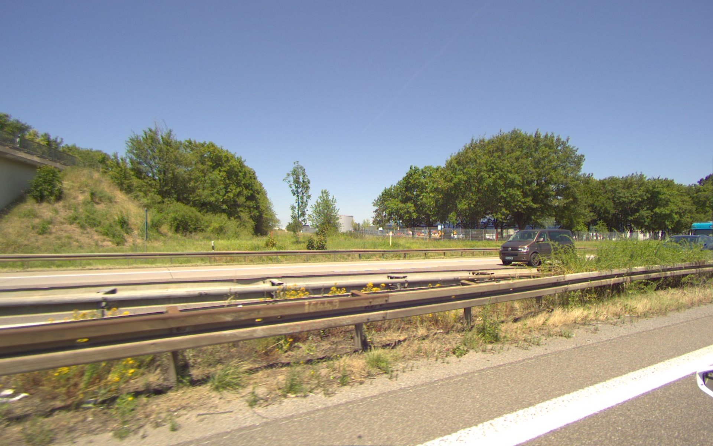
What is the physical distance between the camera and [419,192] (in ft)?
233

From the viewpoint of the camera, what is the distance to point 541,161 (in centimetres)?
5386

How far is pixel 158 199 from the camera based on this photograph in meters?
35.4

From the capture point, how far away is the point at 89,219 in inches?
967

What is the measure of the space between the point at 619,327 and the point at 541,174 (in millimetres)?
56164

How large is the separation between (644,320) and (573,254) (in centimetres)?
191

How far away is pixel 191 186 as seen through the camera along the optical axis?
37.9 m

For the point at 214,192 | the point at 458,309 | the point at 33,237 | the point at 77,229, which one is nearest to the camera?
the point at 458,309

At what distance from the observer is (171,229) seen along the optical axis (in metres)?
31.4

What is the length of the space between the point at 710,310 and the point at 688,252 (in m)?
3.75

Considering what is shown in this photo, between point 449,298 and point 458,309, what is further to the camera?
point 458,309

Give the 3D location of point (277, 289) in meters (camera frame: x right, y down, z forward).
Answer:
(-1.07, 0.80, 4.76)

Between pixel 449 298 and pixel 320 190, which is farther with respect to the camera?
pixel 320 190

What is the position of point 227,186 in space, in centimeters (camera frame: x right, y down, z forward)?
(-1684, -483, 4655)

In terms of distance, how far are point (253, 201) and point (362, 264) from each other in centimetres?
4834

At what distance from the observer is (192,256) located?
77.6ft

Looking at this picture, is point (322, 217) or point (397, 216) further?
point (397, 216)

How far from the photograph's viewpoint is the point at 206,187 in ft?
132

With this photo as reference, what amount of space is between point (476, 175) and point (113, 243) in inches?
1948

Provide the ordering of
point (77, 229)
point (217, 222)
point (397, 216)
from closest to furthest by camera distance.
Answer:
point (77, 229) → point (217, 222) → point (397, 216)

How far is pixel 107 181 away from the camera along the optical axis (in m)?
30.0

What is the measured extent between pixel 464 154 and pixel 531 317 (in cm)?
5129

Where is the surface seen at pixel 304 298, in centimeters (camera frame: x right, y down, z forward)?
(-62, 79, 416)
